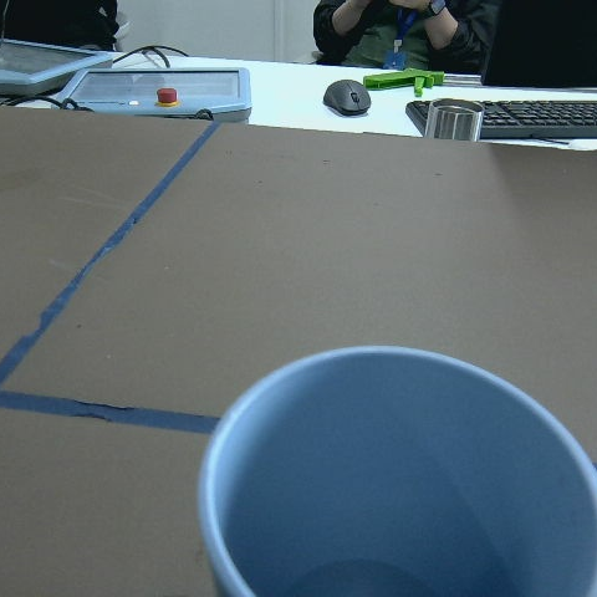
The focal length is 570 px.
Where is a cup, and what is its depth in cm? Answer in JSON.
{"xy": [381, 472], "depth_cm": 16.1}
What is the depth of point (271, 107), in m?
0.96
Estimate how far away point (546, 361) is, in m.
0.30
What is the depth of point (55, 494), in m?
0.23
